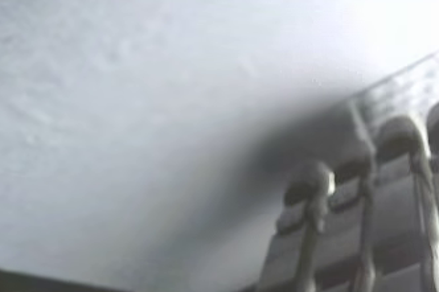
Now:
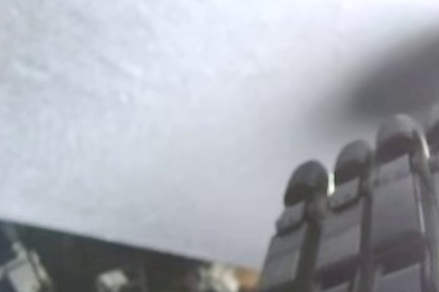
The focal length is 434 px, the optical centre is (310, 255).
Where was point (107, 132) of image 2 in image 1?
[10, 170]
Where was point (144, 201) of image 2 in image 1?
[48, 233]
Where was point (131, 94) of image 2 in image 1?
[37, 137]
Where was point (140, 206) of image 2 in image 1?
[43, 238]
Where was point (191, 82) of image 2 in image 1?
[100, 129]
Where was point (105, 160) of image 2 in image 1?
[6, 195]
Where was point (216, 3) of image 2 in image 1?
[126, 65]
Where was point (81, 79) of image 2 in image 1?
out of view
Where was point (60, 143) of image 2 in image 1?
out of view
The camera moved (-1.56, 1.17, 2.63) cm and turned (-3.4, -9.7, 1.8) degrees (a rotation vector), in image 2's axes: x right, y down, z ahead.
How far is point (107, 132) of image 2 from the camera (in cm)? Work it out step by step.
Same point in image 1: (10, 170)
Lens distortion: small
Without the rotation = (10, 170) rotated by (3.4, 9.7, -1.8) degrees = (103, 160)
Shift in y = 160 - 132 = 28 px
Pixels from centre = 160 - 255 = -95 px
Depth = (focal length * move down - pixels from centre * move ahead) / shift = (434 * 1.17 - (-95) * 2.63) / 28 = (507.78 - (-249.85)) / 28 = 757.63 / 28 = 27.1 cm
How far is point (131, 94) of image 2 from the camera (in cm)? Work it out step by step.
Same point in image 1: (37, 137)
Lens distortion: small
Without the rotation = (37, 137) rotated by (3.4, 9.7, -1.8) degrees = (123, 127)
Shift in y = 127 - 94 = 33 px
Pixels from centre = 127 - 255 = -128 px
Depth = (focal length * move down - pixels from centre * move ahead) / shift = (434 * 1.17 - (-128) * 2.63) / 33 = (507.78 - (-336.64)) / 33 = 844.42 / 33 = 25.6 cm
